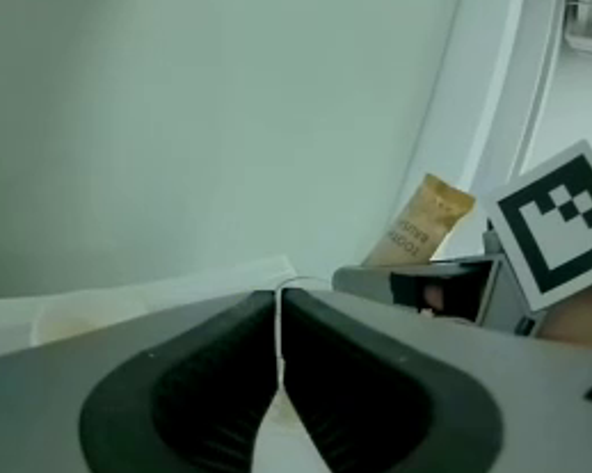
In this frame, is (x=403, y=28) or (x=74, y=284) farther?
(x=403, y=28)

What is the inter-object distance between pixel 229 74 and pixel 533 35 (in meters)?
1.83

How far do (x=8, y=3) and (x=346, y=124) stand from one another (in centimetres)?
58.3

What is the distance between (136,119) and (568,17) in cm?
375.3

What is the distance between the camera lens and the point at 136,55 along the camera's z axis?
304 millimetres

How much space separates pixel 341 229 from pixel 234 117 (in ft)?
1.53

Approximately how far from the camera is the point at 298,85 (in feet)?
1.66

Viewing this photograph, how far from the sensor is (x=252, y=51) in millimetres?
410

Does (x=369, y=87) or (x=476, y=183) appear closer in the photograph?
(x=369, y=87)

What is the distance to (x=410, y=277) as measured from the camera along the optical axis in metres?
0.21

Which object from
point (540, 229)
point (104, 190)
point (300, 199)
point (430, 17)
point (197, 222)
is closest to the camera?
point (540, 229)

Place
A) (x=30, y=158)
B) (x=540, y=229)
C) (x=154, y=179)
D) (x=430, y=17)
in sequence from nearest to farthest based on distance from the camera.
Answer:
(x=540, y=229) → (x=30, y=158) → (x=154, y=179) → (x=430, y=17)

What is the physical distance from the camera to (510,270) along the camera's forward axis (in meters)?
0.16

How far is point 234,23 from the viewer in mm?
367

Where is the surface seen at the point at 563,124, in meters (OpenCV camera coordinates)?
(2.569, -0.902, 2.733)

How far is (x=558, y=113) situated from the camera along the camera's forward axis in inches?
107.68

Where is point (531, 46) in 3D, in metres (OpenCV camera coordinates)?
(1.243, -0.892, 1.406)

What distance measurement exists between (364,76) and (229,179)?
0.36 meters

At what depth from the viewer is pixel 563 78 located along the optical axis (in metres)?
2.65

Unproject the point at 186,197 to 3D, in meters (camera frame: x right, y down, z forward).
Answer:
(-0.147, -0.048, 0.450)

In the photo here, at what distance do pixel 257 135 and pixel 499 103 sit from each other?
5.297 ft

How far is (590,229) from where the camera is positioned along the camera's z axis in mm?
138

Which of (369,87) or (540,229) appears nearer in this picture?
(540,229)
